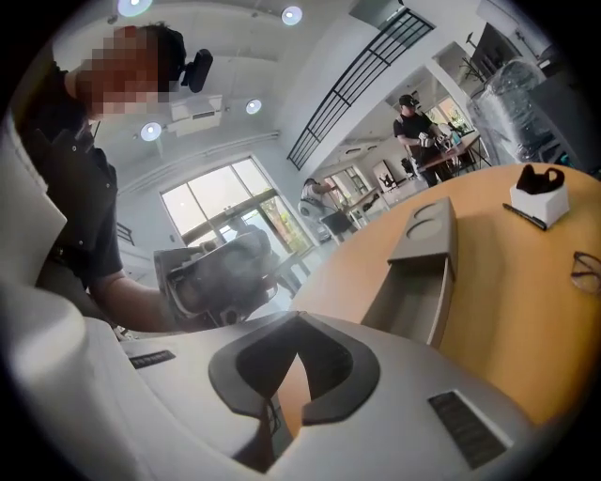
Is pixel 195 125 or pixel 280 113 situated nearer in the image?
pixel 195 125

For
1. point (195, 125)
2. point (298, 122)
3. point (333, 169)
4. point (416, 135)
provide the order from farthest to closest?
1. point (333, 169)
2. point (298, 122)
3. point (195, 125)
4. point (416, 135)

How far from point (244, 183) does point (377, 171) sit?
785.3cm

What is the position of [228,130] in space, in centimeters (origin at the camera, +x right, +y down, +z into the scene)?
(-300.6, -446.6, 466.8)

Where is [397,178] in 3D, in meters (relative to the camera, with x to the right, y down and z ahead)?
(6.062, -3.667, 7.492)

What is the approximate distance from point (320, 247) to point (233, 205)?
3.747m

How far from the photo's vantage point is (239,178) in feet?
17.744

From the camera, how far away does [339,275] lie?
56.2cm

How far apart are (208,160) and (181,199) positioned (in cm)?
185.3

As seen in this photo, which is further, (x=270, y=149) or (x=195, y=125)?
(x=270, y=149)

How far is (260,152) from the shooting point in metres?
5.743

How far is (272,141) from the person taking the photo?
20.120 ft

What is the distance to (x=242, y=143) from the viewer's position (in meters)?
5.065

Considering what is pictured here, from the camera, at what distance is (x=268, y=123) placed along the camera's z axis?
5489 millimetres

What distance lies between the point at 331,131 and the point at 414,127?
373.1 centimetres

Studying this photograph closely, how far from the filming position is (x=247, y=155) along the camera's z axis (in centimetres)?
561.1

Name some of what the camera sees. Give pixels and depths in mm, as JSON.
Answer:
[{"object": "open drawer", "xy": [420, 294], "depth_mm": 230}]

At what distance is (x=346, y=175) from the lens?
8.688 meters
